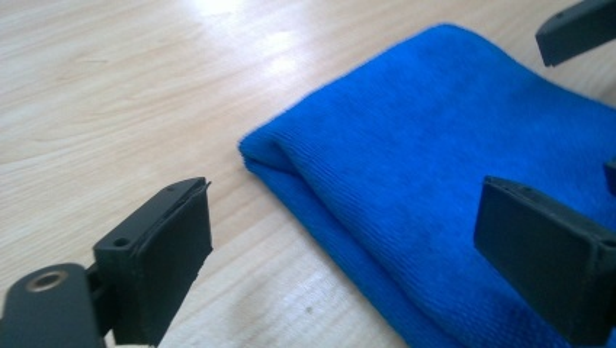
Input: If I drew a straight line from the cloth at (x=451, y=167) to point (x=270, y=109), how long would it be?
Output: about 0.104 meters
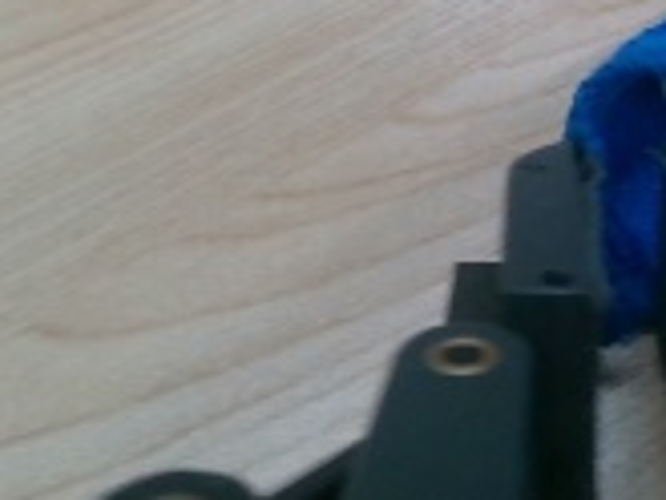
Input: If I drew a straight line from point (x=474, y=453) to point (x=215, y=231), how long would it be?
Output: about 0.068 meters
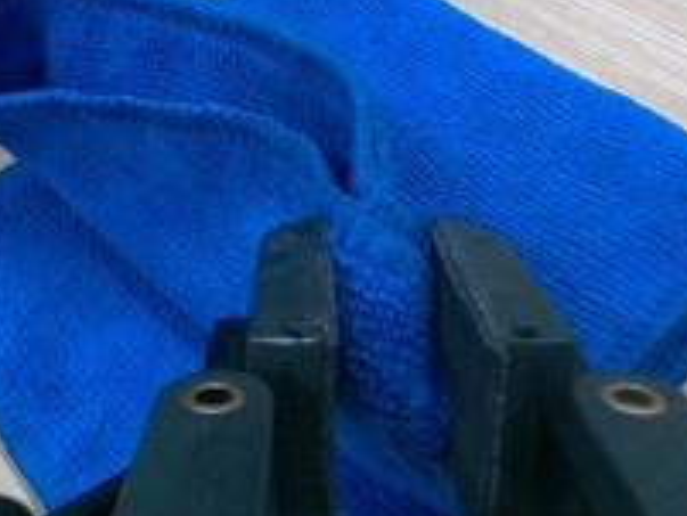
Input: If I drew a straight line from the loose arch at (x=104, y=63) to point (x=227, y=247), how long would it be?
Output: about 0.049 meters
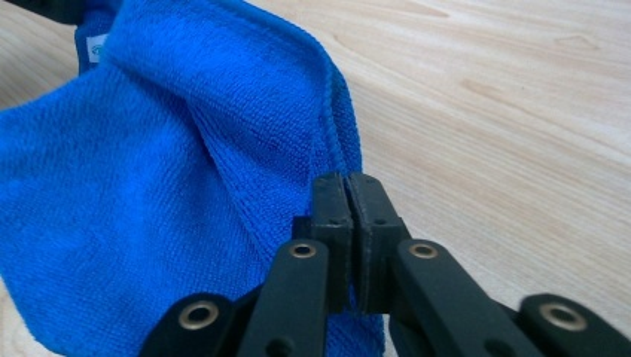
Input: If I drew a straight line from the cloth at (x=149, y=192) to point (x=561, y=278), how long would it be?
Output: about 0.174 meters
